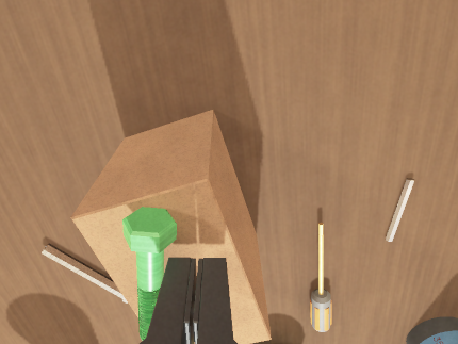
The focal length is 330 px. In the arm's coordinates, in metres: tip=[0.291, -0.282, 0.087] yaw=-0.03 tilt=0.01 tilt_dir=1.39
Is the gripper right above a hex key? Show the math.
Hex key: pixel (82, 269)
Spot straight below the gripper: (200, 251)
Offset right in the image ≈ -0.106 m
Offset up in the image ≈ -0.096 m
Image right, in the arm's axes = (cos(yaw), sin(yaw)) = (cos(-0.03), sin(-0.03)) = (1.000, -0.030)
Image up, in the arm's axes = (-sin(yaw), cos(yaw)) = (0.030, 1.000)
Move = offset right × image right + offset up × image up = -0.106 × (1.000, -0.030) + (-0.096) × (0.030, 1.000) = (-0.109, -0.093) m
Target = tip + move = (0.291, -0.282) + (-0.109, -0.093) = (0.182, -0.375) m
Length of the move = √((-0.109)² + (-0.093)²) = 0.143 m
Lined up (within 0.02 m)? 0.143 ≥ 0.02, so no
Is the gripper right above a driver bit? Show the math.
Driver bit: pixel (399, 209)
Spot straight below the gripper: (200, 251)
Offset right in the image ≈ 0.140 m
Offset up in the image ≈ -0.036 m, ignoring height (the point only appears above the landing spot because of the viewpoint)
Image right, in the arm's axes = (cos(yaw), sin(yaw)) = (cos(-0.03), sin(-0.03)) = (1.000, -0.030)
Image up, in the arm's axes = (-sin(yaw), cos(yaw)) = (0.030, 1.000)
Move = offset right × image right + offset up × image up = 0.140 × (1.000, -0.030) + (-0.036) × (0.030, 1.000) = (0.139, -0.040) m
Target = tip + move = (0.291, -0.282) + (0.139, -0.040) = (0.430, -0.322) m
Length of the move = √(0.139² + (-0.040)²) = 0.145 m
Lined up (within 0.02 m)? 0.145 ≥ 0.02, so no
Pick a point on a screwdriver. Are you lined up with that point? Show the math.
Screwdriver: pixel (320, 295)
Spot straight below the gripper: (200, 251)
Offset right in the image ≈ 0.093 m
Offset up in the image ≈ -0.119 m
Image right, in the arm's axes = (cos(yaw), sin(yaw)) = (cos(-0.03), sin(-0.03)) = (1.000, -0.030)
Image up, in the arm's axes = (-sin(yaw), cos(yaw)) = (0.030, 1.000)
Move = offset right × image right + offset up × image up = 0.093 × (1.000, -0.030) + (-0.119) × (0.030, 1.000) = (0.089, -0.122) m
Target = tip + move = (0.291, -0.282) + (0.089, -0.122) = (0.380, -0.404) m
Length of the move = √(0.089² + (-0.122)²) = 0.151 m
Lined up (within 0.02 m)? 0.151 ≥ 0.02, so no
